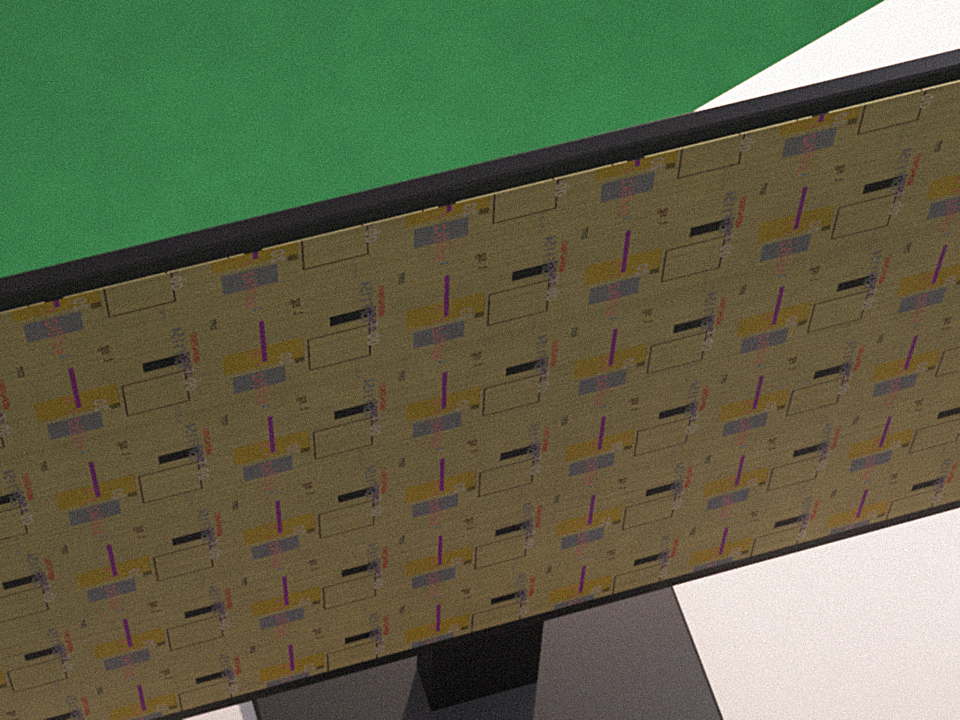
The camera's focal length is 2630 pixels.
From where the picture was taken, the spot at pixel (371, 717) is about 1.29 m away.
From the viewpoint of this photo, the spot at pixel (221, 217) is 2.45 m away.
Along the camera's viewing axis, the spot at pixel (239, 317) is 0.91 m out.
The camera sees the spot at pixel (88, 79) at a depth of 2.52 m.
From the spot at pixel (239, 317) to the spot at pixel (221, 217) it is 1.55 m.
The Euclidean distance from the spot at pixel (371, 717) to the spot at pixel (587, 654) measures 0.11 m.
